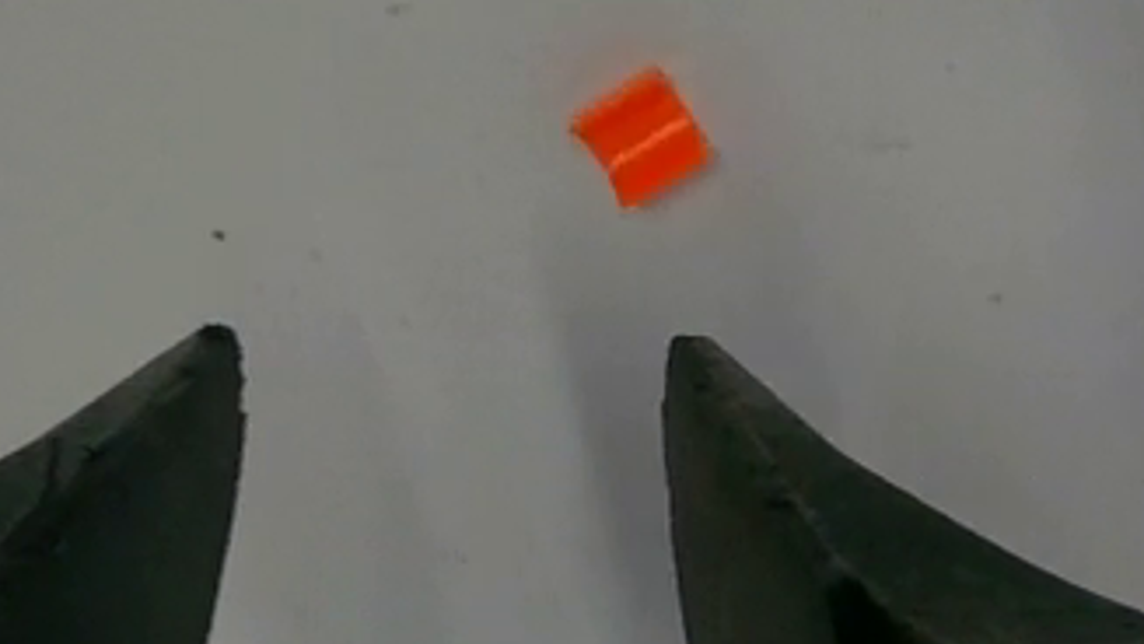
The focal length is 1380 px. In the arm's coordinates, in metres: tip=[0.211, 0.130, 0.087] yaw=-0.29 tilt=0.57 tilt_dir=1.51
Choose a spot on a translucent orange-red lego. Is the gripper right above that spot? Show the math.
Translucent orange-red lego: pixel (645, 131)
Going straight down, the gripper lands at: (539, 157)
Offset right in the image ~ 0.017 m
Offset up in the image ~ 0.006 m
Image right, in the arm's axes = (cos(yaw), sin(yaw)) = (cos(-0.29), sin(-0.29)) = (0.958, -0.286)
Image up, in the arm's axes = (-sin(yaw), cos(yaw)) = (0.286, 0.958)
Move = offset right * image right + offset up * image up = 0.017 * (0.958, -0.286) + 0.006 * (0.286, 0.958) = (0.018, 0.001) m
Target = tip + move = (0.211, 0.130) + (0.018, 0.001) = (0.229, 0.131) m
Length of the move = sqrt(0.018**2 + 0.001**2) = 0.018 m
Lined up (within 0.02 m)? 0.018 < 0.02, so yes
